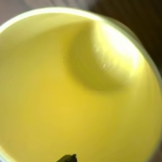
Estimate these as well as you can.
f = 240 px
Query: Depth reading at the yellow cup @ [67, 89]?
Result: 0.160m
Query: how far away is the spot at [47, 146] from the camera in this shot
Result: 0.122m
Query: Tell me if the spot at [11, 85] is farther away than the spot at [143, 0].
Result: no
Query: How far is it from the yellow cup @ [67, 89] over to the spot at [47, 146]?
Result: 0.047m
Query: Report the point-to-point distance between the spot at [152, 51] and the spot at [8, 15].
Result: 0.102m
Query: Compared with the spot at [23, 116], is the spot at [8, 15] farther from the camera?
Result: yes
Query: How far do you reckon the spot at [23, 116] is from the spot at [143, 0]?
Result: 0.101m
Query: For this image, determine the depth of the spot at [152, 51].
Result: 0.160m
